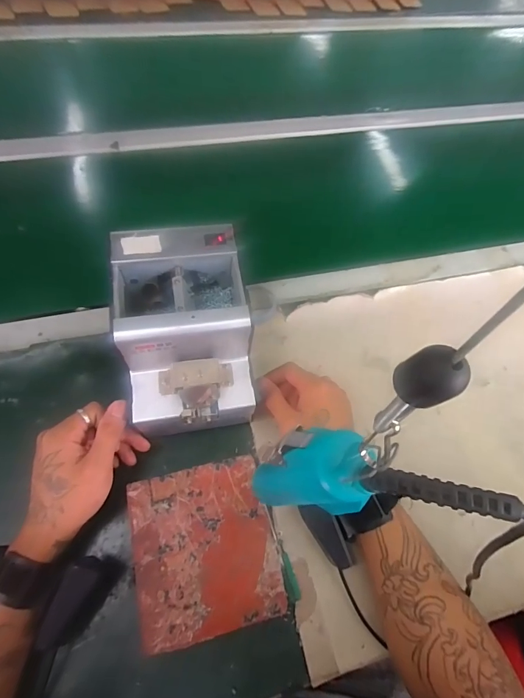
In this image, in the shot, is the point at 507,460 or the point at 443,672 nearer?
the point at 443,672

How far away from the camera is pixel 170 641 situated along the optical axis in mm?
328

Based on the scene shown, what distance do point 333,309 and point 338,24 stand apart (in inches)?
31.31

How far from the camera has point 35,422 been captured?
42.6 centimetres

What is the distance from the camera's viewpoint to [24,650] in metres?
0.321

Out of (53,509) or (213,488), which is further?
(213,488)

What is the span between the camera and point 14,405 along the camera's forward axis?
0.433 meters

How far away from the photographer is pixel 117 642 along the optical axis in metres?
0.357

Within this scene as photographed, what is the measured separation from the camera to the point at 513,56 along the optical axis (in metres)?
1.182

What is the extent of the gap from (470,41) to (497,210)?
568 millimetres

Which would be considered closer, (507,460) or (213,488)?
(213,488)

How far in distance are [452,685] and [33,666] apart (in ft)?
1.148

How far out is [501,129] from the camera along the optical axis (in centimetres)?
111.6

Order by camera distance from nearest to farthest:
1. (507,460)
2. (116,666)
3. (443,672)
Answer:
(443,672)
(116,666)
(507,460)

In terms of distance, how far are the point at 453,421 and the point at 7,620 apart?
1.644 ft

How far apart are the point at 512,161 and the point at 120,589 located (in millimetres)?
1415

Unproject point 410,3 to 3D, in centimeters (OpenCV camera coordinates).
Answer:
(36.3, -84.1, 92.4)

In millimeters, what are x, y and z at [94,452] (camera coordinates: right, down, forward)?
(-155, 95, 350)

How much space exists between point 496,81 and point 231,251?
4.755 feet

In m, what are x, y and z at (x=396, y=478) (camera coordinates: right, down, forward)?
(0.061, 0.059, 0.172)

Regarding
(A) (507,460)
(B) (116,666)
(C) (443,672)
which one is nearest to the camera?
(C) (443,672)

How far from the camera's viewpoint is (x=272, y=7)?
84.9 centimetres

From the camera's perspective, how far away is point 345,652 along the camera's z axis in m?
0.366
